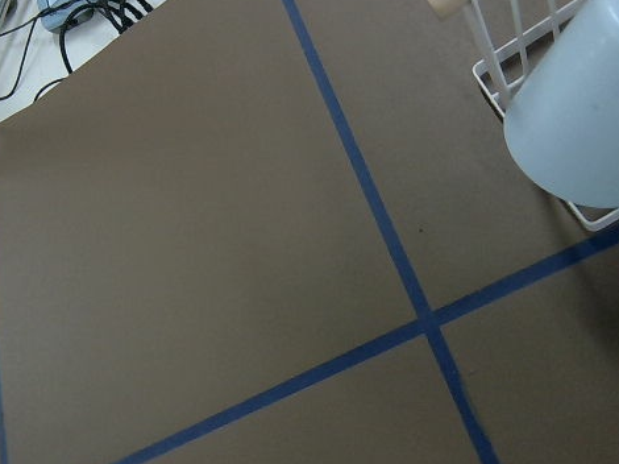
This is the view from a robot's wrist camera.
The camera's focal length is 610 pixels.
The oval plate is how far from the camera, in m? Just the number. No oval plate in view.
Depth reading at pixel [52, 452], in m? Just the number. 0.506
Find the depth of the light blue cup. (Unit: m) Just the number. 0.227
